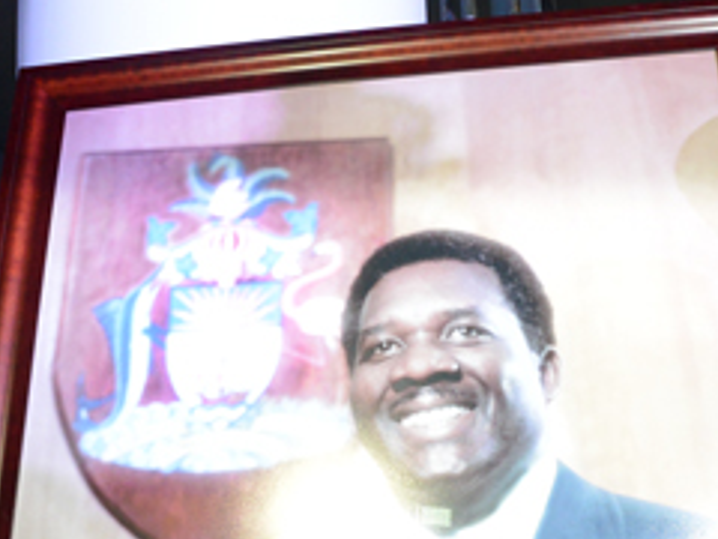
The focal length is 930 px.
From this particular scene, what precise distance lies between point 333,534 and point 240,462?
87 millimetres

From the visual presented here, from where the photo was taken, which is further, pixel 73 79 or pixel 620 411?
pixel 73 79

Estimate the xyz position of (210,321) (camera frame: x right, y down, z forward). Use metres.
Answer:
(-0.11, 0.04, 0.70)

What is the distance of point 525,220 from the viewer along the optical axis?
680mm

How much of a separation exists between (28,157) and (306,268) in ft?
0.87

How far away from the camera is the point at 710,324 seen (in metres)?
0.62

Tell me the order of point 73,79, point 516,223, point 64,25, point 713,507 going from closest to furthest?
point 713,507, point 516,223, point 73,79, point 64,25

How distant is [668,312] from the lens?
63cm

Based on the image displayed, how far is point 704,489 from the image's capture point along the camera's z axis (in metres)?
0.58

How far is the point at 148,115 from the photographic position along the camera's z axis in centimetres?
79

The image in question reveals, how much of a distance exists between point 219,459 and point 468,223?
0.25 meters

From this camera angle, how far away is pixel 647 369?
62cm

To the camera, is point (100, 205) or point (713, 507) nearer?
point (713, 507)

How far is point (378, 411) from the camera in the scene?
25.6 inches

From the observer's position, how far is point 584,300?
2.12 ft

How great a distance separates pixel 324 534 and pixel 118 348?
218mm

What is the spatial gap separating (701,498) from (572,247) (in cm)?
20

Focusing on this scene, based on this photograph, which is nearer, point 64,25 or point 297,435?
point 297,435

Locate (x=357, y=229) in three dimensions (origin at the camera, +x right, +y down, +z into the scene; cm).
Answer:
(0, -3, 70)

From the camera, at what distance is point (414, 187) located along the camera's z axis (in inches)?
27.8

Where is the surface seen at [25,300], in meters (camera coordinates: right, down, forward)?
(-0.26, 0.03, 0.74)

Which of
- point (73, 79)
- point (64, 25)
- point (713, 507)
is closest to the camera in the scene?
point (713, 507)

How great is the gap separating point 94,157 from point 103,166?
0.04ft
